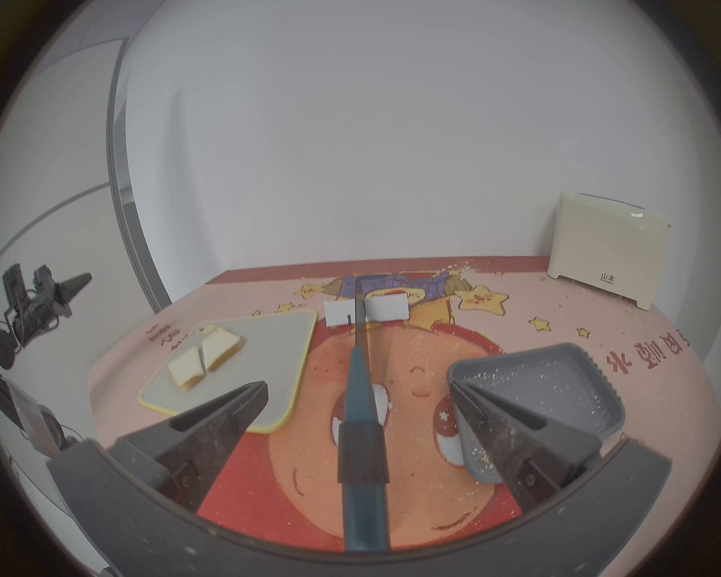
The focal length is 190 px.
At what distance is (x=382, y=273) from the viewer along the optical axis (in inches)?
16.16

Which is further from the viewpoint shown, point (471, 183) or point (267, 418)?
point (471, 183)

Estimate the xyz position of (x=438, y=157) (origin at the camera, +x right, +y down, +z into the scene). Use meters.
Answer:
(0.166, -0.274, 0.349)

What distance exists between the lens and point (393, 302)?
10.06 inches

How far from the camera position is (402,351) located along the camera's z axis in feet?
0.683

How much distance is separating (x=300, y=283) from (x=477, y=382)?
380 millimetres

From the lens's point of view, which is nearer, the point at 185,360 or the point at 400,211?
the point at 185,360

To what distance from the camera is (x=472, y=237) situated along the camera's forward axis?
0.402 m

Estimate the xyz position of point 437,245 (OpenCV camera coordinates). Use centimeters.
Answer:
(18.4, -9.9, 43.5)

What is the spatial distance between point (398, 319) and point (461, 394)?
169mm

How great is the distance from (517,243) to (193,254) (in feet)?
3.884

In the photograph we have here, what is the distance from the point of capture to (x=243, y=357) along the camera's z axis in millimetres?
228

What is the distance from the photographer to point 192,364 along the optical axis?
20.7 cm

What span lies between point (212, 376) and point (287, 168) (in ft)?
1.613

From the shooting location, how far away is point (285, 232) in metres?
0.535

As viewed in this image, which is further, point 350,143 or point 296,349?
point 350,143

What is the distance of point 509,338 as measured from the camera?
18.9cm

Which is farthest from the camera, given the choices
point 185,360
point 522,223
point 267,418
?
point 522,223

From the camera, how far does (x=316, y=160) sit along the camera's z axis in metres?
0.420

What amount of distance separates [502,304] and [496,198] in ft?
0.844

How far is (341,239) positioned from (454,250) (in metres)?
0.282

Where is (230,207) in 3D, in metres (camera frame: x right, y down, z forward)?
(-0.429, -0.267, 0.551)

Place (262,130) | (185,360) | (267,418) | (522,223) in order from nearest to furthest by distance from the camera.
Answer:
(267,418) → (185,360) → (522,223) → (262,130)
